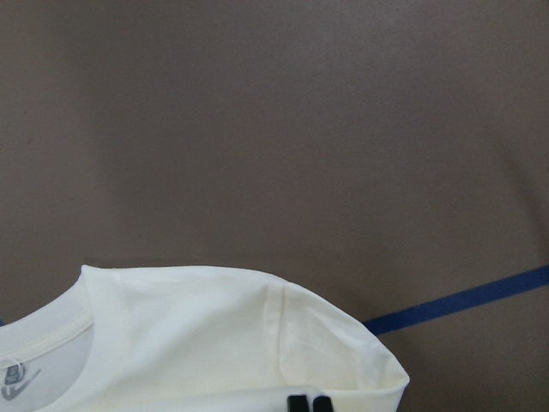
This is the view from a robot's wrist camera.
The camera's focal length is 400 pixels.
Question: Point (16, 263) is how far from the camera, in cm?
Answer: 27.8cm, roughly.

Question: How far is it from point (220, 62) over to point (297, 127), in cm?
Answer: Around 6.3cm, point to point.

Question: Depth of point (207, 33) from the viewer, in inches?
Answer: The depth is 9.7in.

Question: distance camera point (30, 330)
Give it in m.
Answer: Maybe 0.274m.

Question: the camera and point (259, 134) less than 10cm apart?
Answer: no

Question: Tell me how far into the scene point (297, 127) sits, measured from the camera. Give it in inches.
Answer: Roughly 9.3in.

